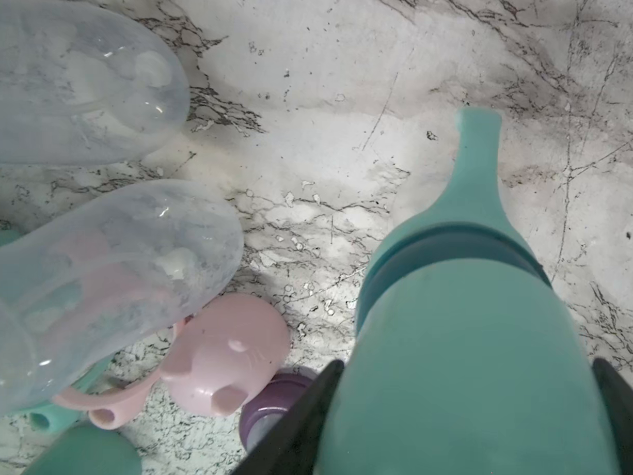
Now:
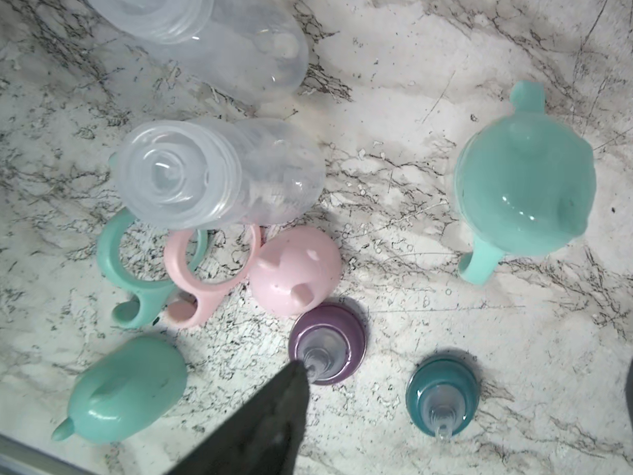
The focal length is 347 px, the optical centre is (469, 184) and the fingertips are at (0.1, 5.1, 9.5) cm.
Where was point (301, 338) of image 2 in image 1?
[250, 425]
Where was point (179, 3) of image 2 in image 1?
out of view
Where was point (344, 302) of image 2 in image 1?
[300, 372]
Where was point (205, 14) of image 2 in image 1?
out of view
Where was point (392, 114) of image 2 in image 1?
[320, 143]
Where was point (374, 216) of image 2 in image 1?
[318, 273]
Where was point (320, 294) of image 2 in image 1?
[259, 382]
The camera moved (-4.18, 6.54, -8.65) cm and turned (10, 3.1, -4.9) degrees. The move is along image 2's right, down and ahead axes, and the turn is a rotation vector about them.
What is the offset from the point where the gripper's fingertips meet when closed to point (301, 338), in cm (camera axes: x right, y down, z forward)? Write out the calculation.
In image 1: (250, 425)
Lens distortion: small
Without the rotation = (250, 425) rotated by (-10, -3.1, 4.9) degrees = (158, 516)
Disparity in y = 516 - 338 = 178 px
Pixels from centre = 516 - 184 = 332 px
Depth = (focal length × move down - pixels from centre × move ahead) / disparity = (347 × 6.54 - 332 × (-8.65)) / 178 = (2269.38 - (-2871.8)) / 178 = 5141.18 / 178 = 28.9 cm
Right of the camera ≈ -13.9 cm
Down from the camera ≈ 12.0 cm
From the fingertips = (right, down, depth) - fingertips = (-13.9, 12.0, 28.9) - (0.1, 5.1, 9.5) = (-14.0, 6.9, 19.4) cm
Would the fingertips close on that exact spot? no
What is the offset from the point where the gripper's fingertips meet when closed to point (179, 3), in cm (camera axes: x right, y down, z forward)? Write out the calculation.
In image 1: out of view, so can't triangulate
Depth ≈ 17.2 cm
Right of the camera ≈ -14.4 cm
Down from the camera ≈ -8.4 cm
From the fingertips = (right, down, depth) - fingertips = (-14.4, -8.4, 17.2) - (0.1, 5.1, 9.5) = (-14.5, -13.5, 7.7) cm
Would the fingertips close on that exact spot? no
